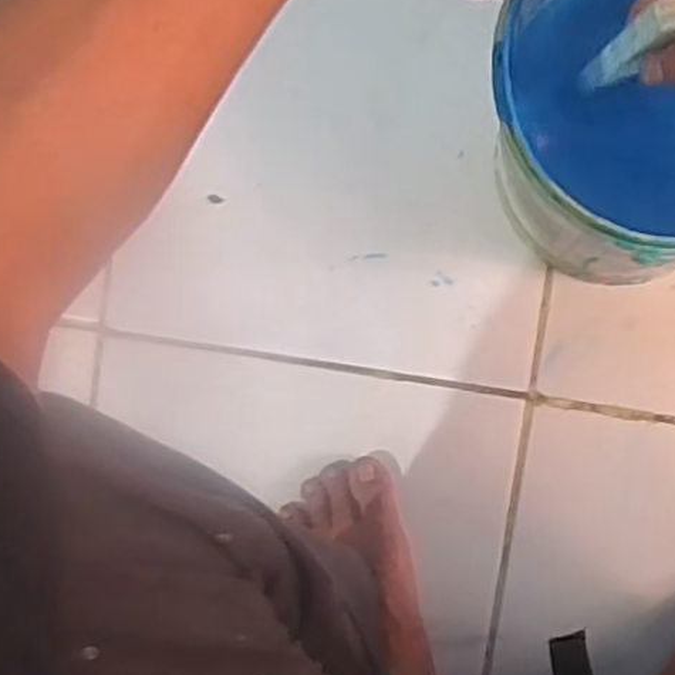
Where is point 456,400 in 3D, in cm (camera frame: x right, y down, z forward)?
(8.7, 4.6, 57.8)

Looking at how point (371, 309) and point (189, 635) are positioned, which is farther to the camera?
point (371, 309)

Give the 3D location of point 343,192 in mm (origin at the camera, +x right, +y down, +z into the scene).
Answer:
(8, -102, 597)

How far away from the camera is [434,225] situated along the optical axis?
1.921 ft

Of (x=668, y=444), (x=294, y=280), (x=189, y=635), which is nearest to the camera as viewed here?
(x=189, y=635)

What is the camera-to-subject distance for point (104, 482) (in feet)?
0.833

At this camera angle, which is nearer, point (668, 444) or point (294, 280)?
point (668, 444)

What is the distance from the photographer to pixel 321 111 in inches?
23.16

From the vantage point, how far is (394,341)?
23.34 inches

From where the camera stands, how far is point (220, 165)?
60.4cm

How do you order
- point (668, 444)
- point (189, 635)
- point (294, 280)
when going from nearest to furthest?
point (189, 635) < point (668, 444) < point (294, 280)

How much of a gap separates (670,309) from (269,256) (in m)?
0.292

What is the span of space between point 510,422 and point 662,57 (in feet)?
0.942

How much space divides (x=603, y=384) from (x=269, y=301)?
0.820 ft

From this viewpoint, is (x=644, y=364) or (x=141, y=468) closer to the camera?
(x=141, y=468)

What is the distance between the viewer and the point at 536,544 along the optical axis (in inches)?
22.10

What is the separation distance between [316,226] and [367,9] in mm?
149

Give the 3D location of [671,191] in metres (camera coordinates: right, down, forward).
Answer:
(0.224, -0.099, 0.521)

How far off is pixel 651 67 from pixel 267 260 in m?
0.321

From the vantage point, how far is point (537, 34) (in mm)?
501

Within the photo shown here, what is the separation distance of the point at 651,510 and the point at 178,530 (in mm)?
391

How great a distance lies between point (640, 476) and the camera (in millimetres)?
545

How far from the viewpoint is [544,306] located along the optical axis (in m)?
0.569
